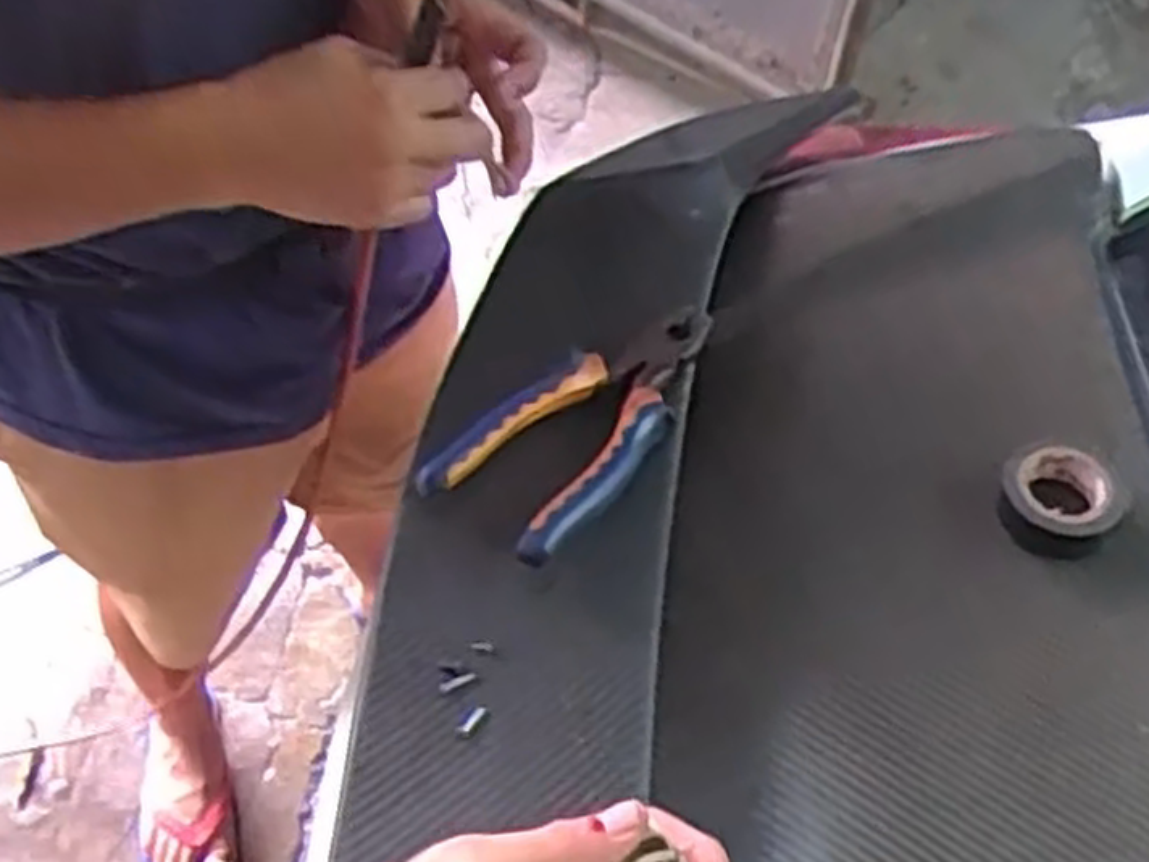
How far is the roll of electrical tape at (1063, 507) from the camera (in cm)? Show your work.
Opposite edges: (998, 501), (1128, 501)
Actual span parallel to the image plane ≈ 6.3 cm
Span in pixels = 1128 − 998 = 130 px
Focal length ≈ 1230 px
Distance from the camera = focal length × actual span ÷ span in pixels = 1230 × 6.3 ÷ 130 = 59.6 cm
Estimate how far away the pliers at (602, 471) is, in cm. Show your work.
Opposite edges: (417, 492), (711, 320)
Actual span parallel to the image plane ≈ 15.9 cm
Span in pixels = √((711 − 417)² + (492 − 320)²) = 341 px
Distance from the camera = focal length × actual span ÷ span in pixels = 1230 × 15.9 ÷ 341 = 57.4 cm
